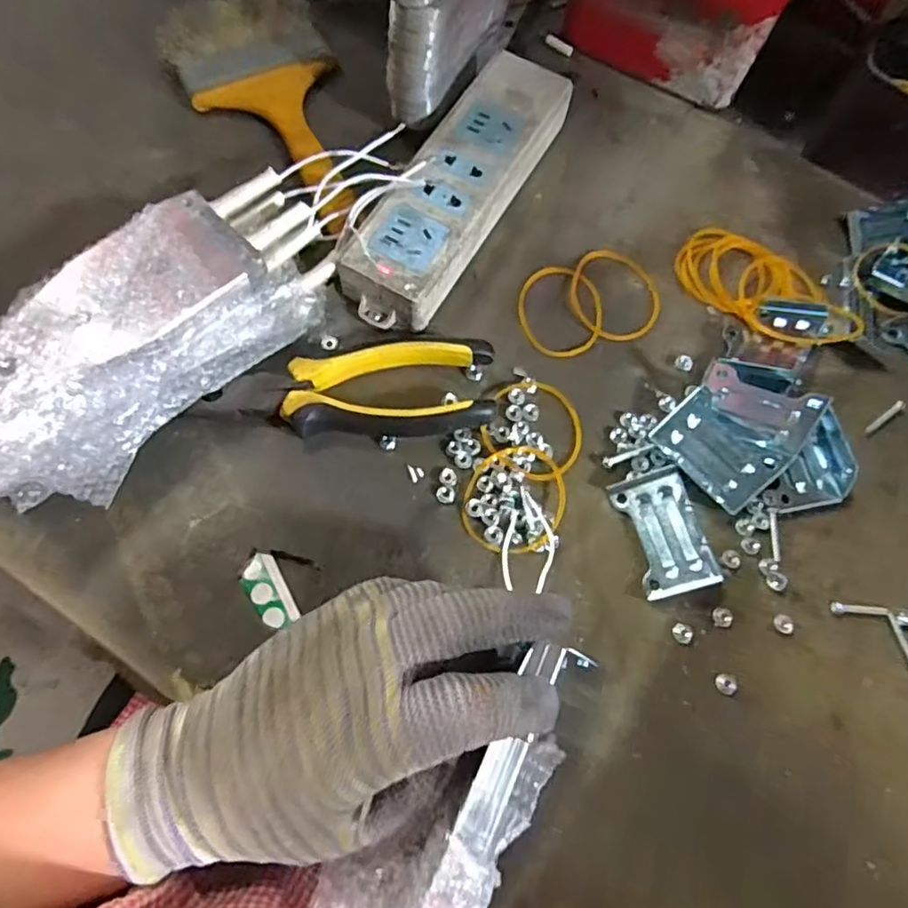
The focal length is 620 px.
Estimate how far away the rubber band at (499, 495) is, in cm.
31.0
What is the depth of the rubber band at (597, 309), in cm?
35.6
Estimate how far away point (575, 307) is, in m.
0.349
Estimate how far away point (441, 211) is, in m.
0.337
